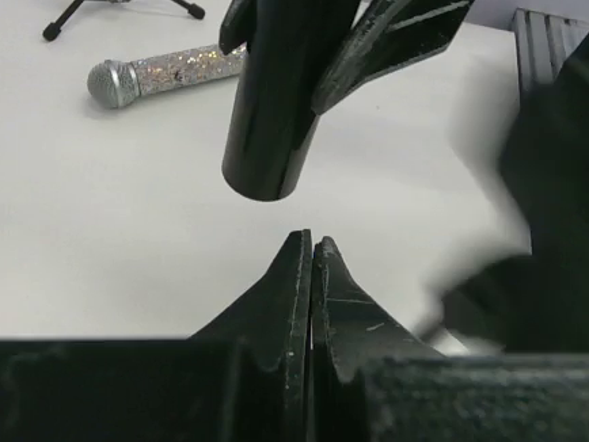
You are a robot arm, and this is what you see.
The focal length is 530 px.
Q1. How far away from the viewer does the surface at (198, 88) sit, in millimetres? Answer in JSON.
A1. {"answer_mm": 605}

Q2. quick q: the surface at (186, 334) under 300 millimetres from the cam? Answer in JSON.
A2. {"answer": false}

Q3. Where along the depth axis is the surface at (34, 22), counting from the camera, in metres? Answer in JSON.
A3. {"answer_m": 0.659}

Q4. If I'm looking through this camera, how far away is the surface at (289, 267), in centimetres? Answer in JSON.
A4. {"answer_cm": 11.7}

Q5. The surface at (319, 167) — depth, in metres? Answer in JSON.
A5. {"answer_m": 0.547}

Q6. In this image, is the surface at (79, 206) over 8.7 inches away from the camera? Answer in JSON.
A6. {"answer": true}

